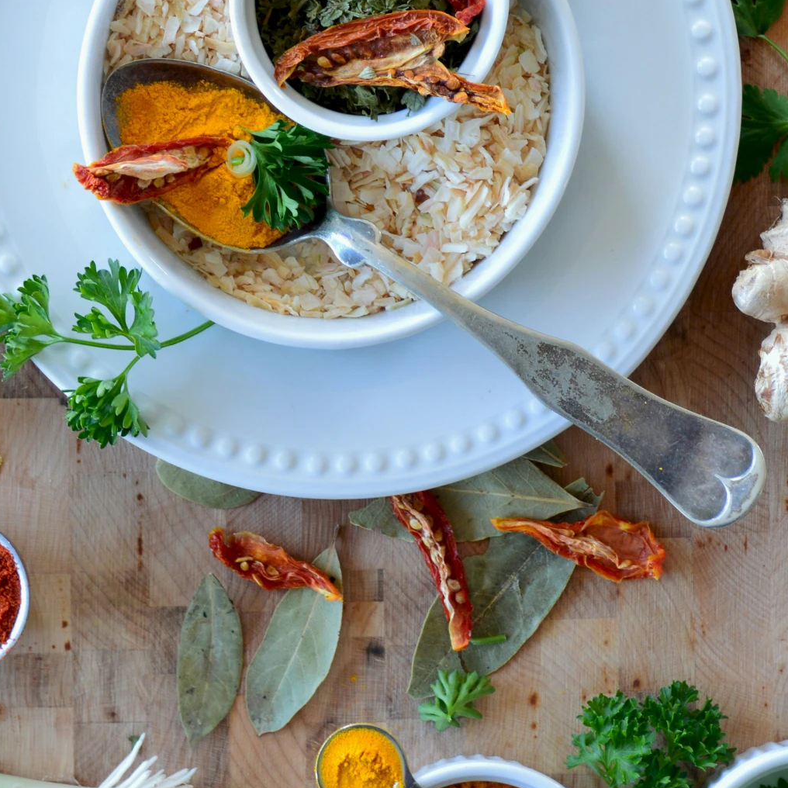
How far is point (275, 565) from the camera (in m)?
0.719
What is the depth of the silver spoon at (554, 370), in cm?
65.6
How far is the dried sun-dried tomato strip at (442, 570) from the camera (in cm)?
71.4
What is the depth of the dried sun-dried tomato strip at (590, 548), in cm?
71.9
